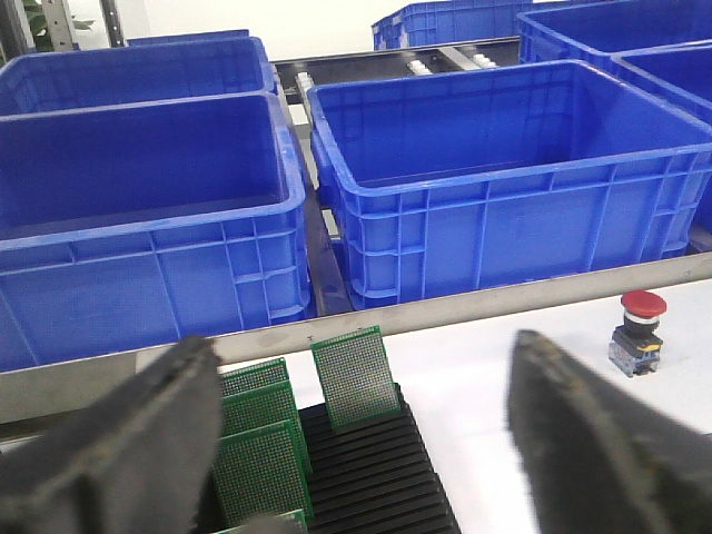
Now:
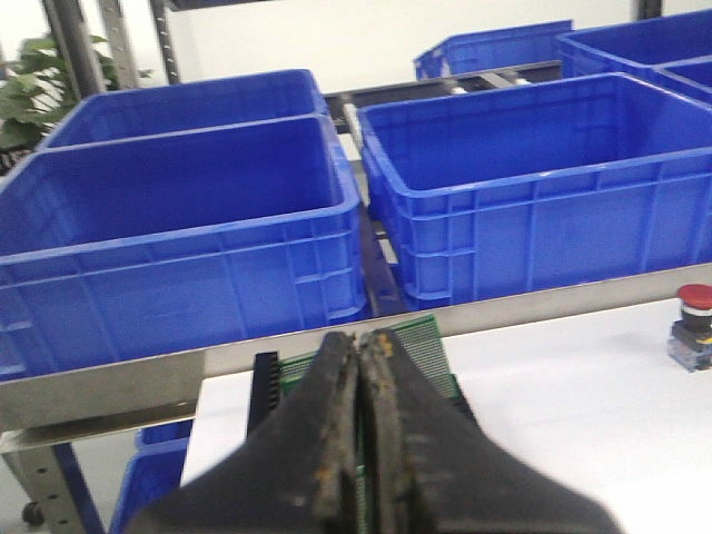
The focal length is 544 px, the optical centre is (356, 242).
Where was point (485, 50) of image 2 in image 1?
[444, 20]
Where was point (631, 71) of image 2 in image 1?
[588, 59]
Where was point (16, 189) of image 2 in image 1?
out of view
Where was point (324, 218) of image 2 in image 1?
[266, 217]
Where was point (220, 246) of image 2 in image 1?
[151, 245]
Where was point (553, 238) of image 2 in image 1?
[503, 237]
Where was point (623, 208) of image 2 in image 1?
[573, 209]
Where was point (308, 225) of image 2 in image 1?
[249, 223]
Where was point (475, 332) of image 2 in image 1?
[422, 330]
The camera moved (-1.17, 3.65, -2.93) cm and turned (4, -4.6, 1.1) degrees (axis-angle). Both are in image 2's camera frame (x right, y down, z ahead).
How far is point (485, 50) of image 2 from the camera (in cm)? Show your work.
In image 1: (444, 20)
Lens distortion: small
Without the rotation = (444, 20) rotated by (-4, 4.6, -1.1) degrees = (483, 58)
Shift in y = 58 − 50 = 8 px, too small to triangulate
Depth by eye ≈ 176.5 cm
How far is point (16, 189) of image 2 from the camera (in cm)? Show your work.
In image 1: out of view, so can't triangulate
Depth by eye ≈ 69.5 cm
